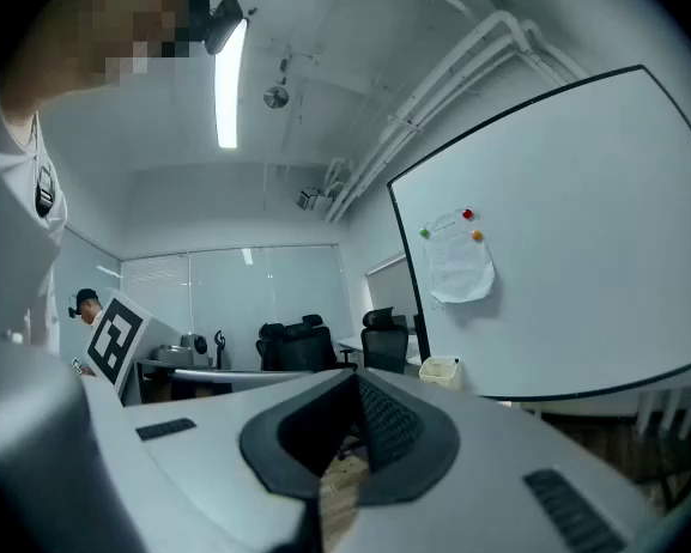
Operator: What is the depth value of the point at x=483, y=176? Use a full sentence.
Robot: From the viewpoint of this photo, the point at x=483, y=176 is 1.4ft away.
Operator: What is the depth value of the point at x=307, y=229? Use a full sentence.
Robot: From the viewpoint of this photo, the point at x=307, y=229 is 9.8ft away.
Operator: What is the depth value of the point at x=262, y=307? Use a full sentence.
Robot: From the viewpoint of this photo, the point at x=262, y=307 is 8.1ft away.
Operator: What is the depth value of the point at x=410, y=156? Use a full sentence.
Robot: From the viewpoint of this photo, the point at x=410, y=156 is 5.9ft away.
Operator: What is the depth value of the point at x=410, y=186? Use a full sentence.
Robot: From the viewpoint of this photo, the point at x=410, y=186 is 2.1ft away.
